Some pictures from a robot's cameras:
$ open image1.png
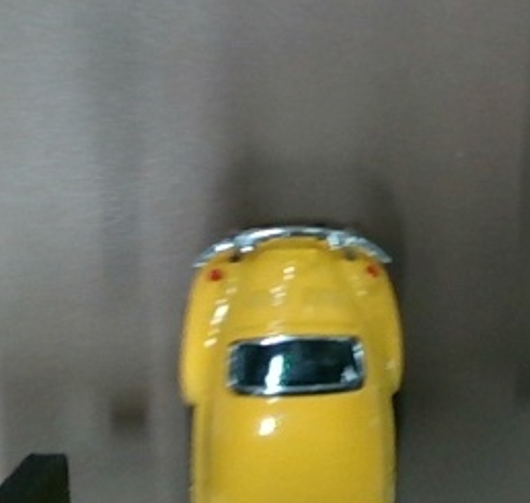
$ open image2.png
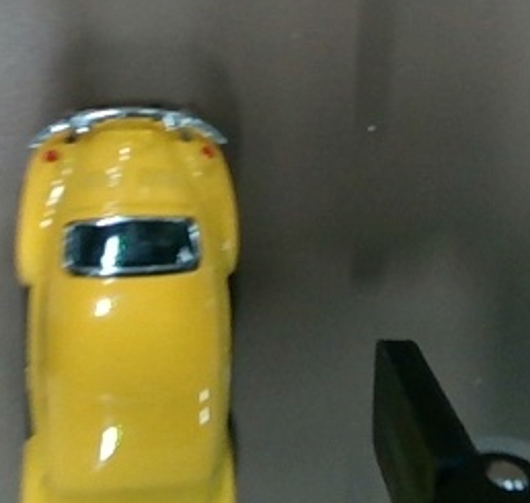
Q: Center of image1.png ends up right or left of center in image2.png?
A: Left
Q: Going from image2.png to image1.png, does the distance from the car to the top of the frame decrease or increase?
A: Increase
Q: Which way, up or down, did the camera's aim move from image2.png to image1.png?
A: Up
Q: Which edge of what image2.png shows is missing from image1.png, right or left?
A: Right
